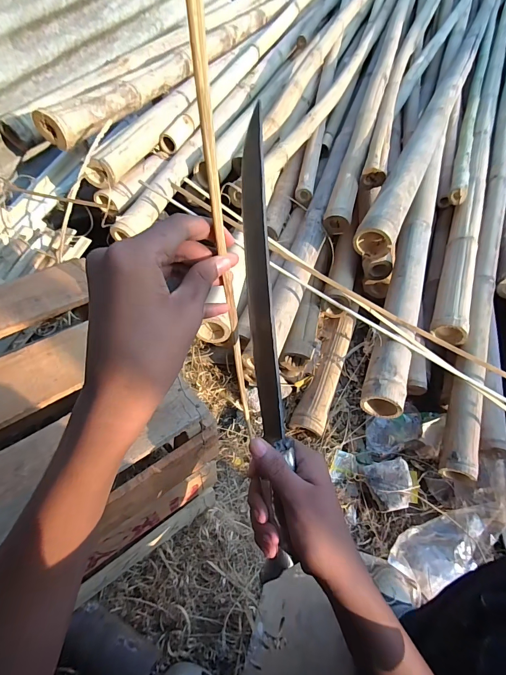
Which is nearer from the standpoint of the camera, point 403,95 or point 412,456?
point 412,456

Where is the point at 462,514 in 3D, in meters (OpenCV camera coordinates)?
(0.439, 0.374, 0.626)

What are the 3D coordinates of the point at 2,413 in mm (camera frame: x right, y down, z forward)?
(-267, 85, 344)

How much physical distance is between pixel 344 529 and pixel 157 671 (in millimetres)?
530

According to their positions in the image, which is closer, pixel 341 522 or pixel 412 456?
pixel 341 522

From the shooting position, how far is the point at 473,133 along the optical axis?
1287 mm

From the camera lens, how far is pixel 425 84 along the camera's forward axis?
157.5 centimetres

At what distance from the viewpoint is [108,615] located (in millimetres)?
489

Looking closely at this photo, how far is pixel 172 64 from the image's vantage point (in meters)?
0.999

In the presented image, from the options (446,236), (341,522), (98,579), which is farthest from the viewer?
(446,236)

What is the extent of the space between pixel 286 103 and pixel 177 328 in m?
1.021

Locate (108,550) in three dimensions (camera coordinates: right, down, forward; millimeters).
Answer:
(-196, 292, 415)

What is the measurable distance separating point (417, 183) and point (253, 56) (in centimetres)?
81.1

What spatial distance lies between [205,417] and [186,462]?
59 mm

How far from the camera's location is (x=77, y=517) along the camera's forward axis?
18.0 cm

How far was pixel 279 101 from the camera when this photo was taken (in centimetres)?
97.9

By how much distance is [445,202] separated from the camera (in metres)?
1.088

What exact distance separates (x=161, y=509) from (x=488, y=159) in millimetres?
1478

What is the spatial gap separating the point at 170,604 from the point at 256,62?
1538 millimetres

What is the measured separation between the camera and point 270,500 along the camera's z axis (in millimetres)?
252

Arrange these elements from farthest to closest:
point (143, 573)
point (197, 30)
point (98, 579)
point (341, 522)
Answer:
1. point (143, 573)
2. point (98, 579)
3. point (341, 522)
4. point (197, 30)

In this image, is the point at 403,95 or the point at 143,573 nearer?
the point at 143,573

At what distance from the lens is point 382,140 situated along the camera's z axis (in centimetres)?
90.3
